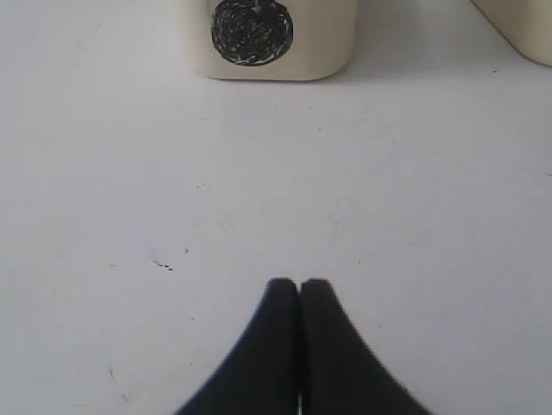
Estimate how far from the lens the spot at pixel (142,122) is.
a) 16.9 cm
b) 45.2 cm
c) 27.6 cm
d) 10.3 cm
b)
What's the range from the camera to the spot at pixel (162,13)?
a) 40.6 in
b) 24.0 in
b)
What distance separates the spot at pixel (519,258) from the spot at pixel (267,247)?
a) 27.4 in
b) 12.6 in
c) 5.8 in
c)
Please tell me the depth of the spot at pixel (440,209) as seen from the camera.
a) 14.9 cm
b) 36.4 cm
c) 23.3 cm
b)
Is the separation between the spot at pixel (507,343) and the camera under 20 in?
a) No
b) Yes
b)
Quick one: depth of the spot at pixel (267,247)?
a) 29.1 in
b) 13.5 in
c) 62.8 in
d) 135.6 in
b)
